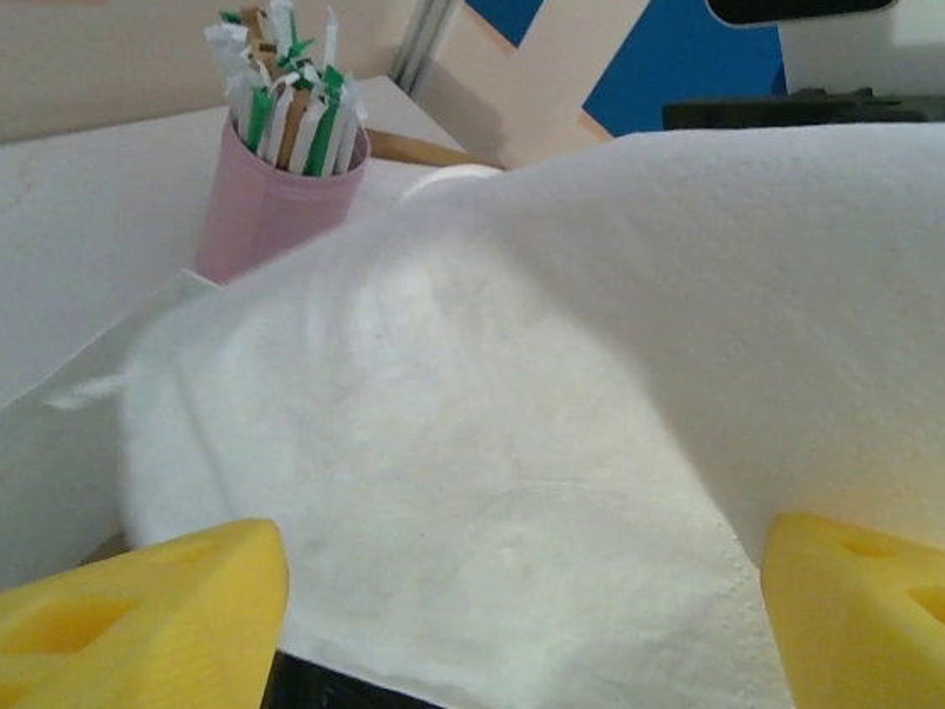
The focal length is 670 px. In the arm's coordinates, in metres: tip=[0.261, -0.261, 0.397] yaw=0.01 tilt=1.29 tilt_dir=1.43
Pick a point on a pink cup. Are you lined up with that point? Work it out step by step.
Pink cup: at (266, 210)
Spot straight below the gripper: (428, 638)
Gap right in the picture ~ -0.078 m
Gap up in the picture ~ 0.343 m
Picture right, in the arm's axes = (cos(yaw), sin(yaw)) = (cos(0.01), sin(0.01)) = (1.000, 0.010)
Picture up, in the arm's axes = (-sin(yaw), cos(yaw)) = (-0.010, 1.000)
Move = gap right * picture right + gap up * picture up = -0.078 * (1.000, 0.010) + 0.343 * (-0.010, 1.000) = (-0.081, 0.342) m
Target = tip + move = (0.261, -0.261) + (-0.081, 0.342) = (0.180, 0.081) m
Distance to move = sqrt((-0.081)**2 + 0.342**2) = 0.351 m
Lined up (within 0.02 m)? 0.351 >= 0.02, so no
